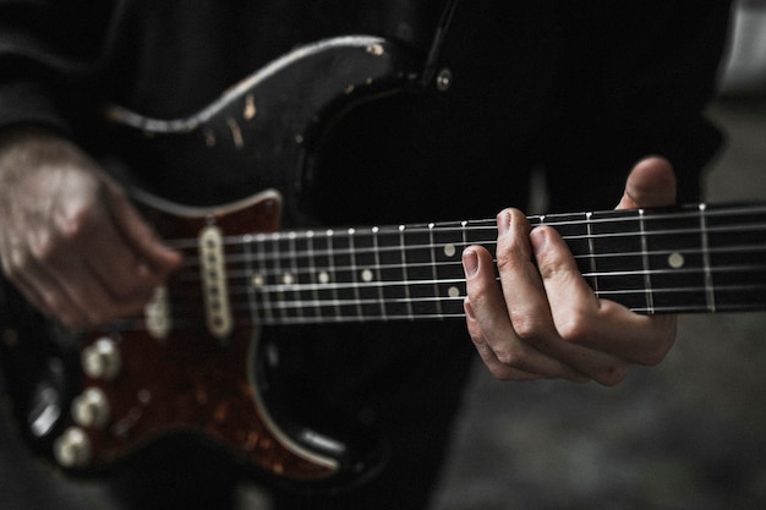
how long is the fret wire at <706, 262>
4.7 cm

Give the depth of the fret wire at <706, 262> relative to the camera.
50.0 cm

